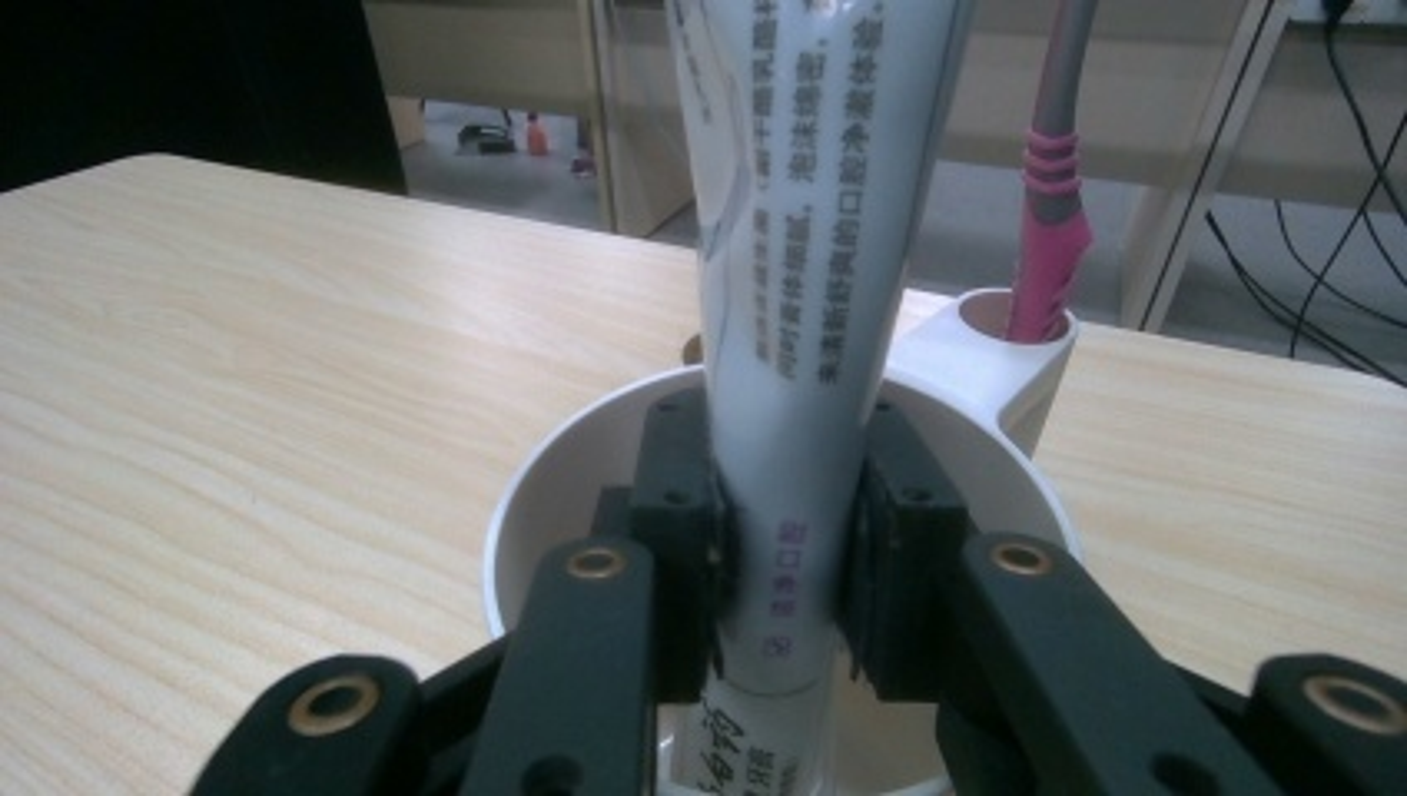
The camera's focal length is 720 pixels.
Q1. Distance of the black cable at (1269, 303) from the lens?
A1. about 147.9 centimetres

